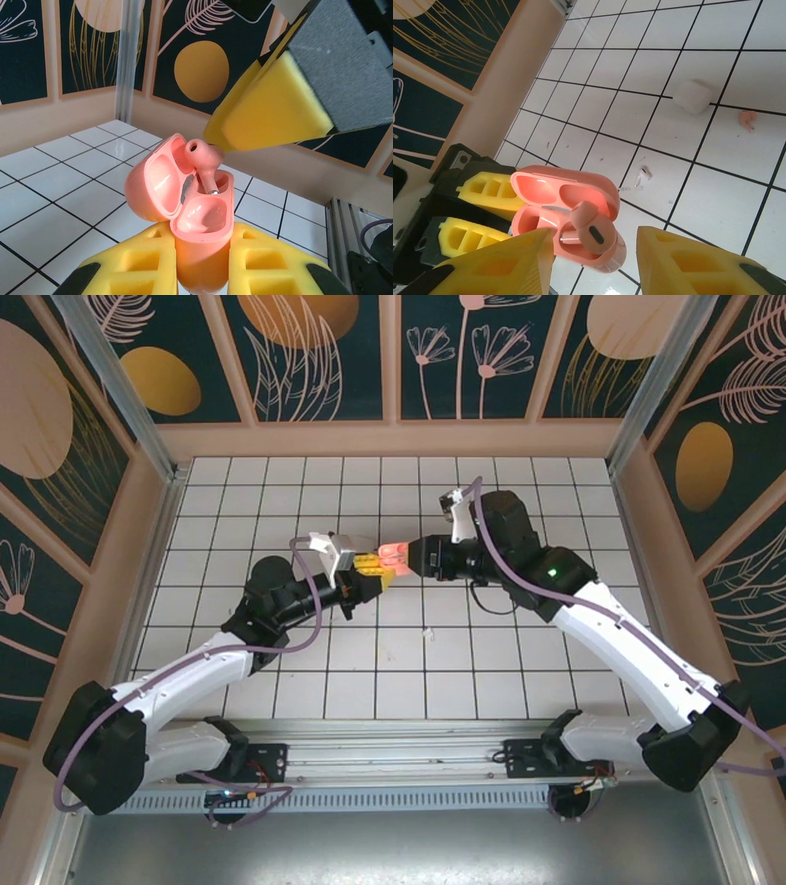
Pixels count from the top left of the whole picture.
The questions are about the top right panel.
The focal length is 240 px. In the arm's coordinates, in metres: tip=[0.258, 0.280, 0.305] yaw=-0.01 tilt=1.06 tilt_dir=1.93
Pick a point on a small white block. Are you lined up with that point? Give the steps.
Small white block: pixel (692, 95)
Where the gripper would land, going straight down: (600, 240)
Gap right in the image ≈ 0.021 m
Gap up in the image ≈ 0.245 m
Image right, in the arm's axes = (cos(yaw), sin(yaw)) = (cos(-0.01), sin(-0.01)) = (1.000, -0.010)
Image up, in the arm's axes = (-sin(yaw), cos(yaw)) = (0.010, 1.000)
Move = gap right × image right + gap up × image up = 0.021 × (1.000, -0.010) + 0.245 × (0.010, 1.000) = (0.023, 0.245) m
Target = tip + move = (0.258, 0.280) + (0.023, 0.245) = (0.281, 0.525) m
Length of the move = √(0.023² + 0.245²) = 0.246 m
Lined up (within 0.02 m)? 0.246 ≥ 0.02, so no
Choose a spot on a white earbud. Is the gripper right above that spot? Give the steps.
White earbud: pixel (642, 176)
Where the gripper would land, going straight down: (600, 240)
Gap right in the image ≈ -0.089 m, after correcting for the viewing angle (in raw pixels, the point is right of the landing spot)
Gap up in the image ≈ 0.138 m
Image right, in the arm's axes = (cos(yaw), sin(yaw)) = (cos(-0.01), sin(-0.01)) = (1.000, -0.010)
Image up, in the arm's axes = (-sin(yaw), cos(yaw)) = (0.010, 1.000)
Move = gap right × image right + gap up × image up = -0.089 × (1.000, -0.010) + 0.138 × (0.010, 1.000) = (-0.088, 0.139) m
Target = tip + move = (0.258, 0.280) + (-0.088, 0.139) = (0.170, 0.419) m
Length of the move = √((-0.088)² + 0.139²) = 0.165 m
Lined up (within 0.02 m)? 0.165 ≥ 0.02, so no
